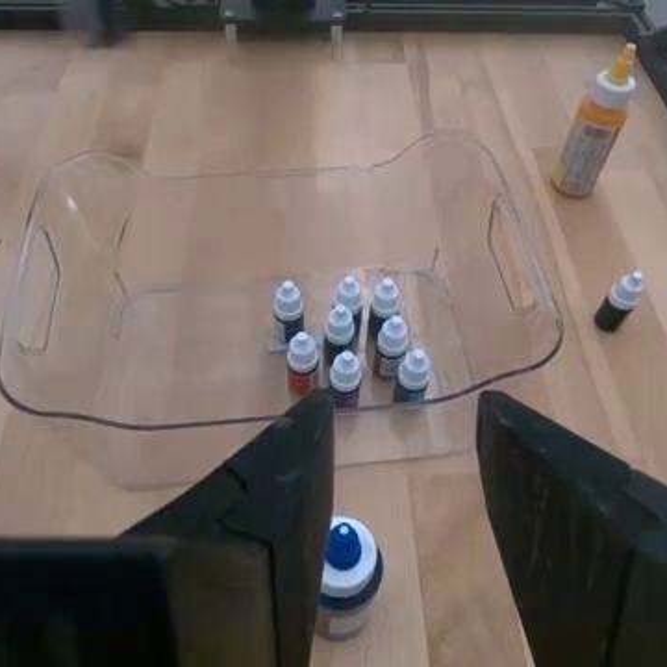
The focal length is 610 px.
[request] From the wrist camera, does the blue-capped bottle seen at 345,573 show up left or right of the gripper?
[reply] Hmm, left.
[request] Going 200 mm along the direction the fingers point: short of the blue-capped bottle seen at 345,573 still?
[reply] No
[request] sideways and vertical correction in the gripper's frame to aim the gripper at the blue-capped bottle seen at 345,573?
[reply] Shift 11 mm to the left and 112 mm down.
